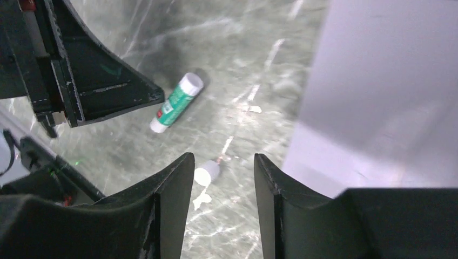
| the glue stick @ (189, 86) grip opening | 18 mm |
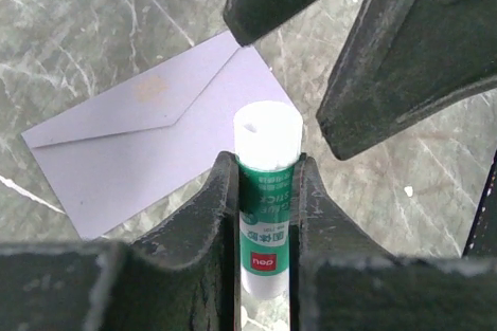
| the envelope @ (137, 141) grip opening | 109 mm |
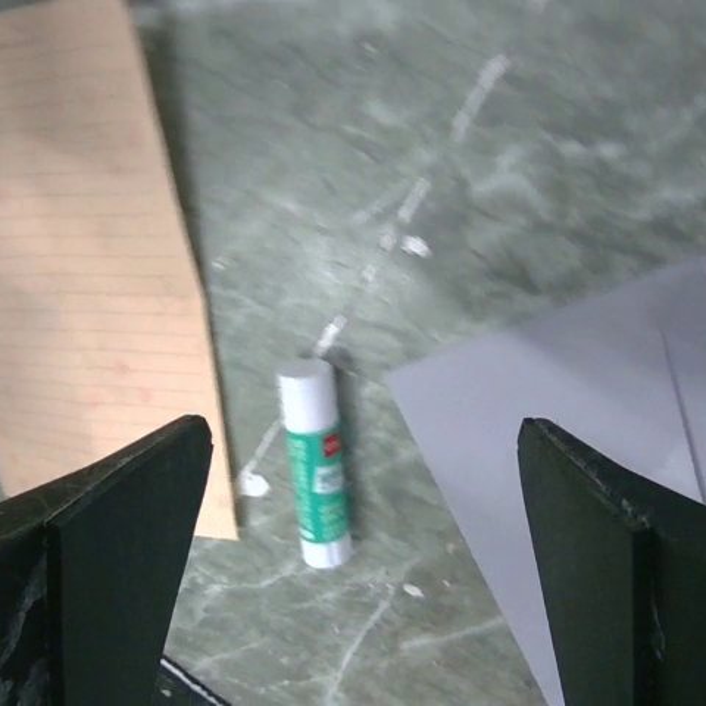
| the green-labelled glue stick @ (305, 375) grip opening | 19 mm |
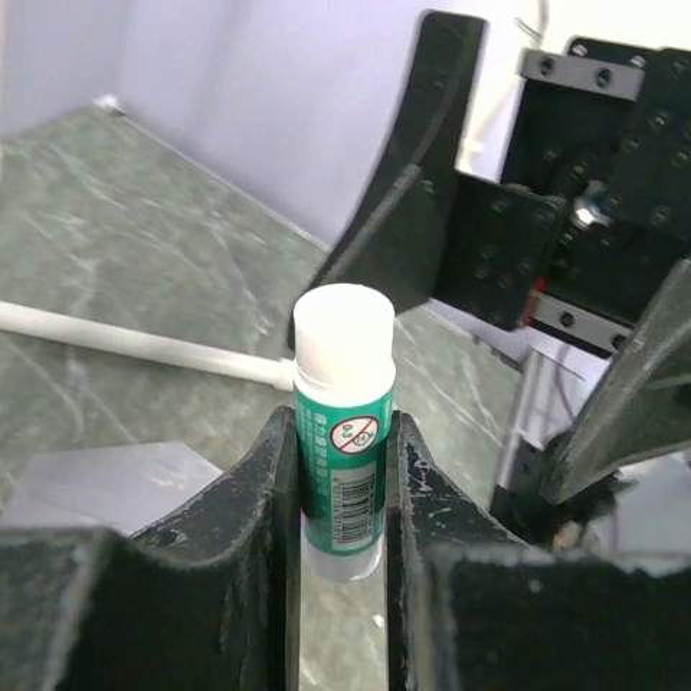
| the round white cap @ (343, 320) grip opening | 17 mm |
